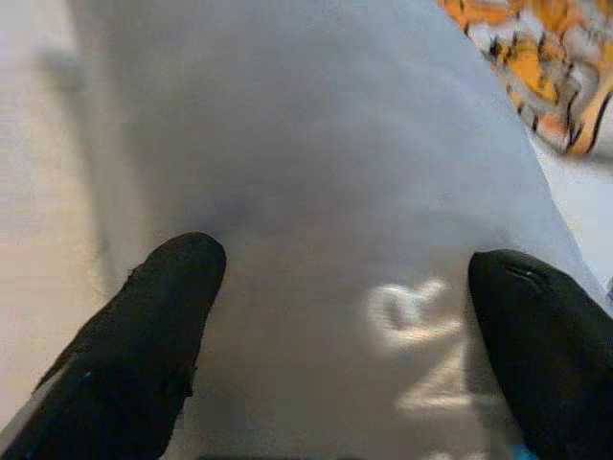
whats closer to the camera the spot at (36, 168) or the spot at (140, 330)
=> spot at (140, 330)
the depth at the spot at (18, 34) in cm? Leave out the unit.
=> 26.5
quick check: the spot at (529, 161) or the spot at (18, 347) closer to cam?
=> spot at (529, 161)
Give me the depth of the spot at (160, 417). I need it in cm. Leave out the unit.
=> 6.6
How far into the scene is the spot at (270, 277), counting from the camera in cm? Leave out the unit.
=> 9.8
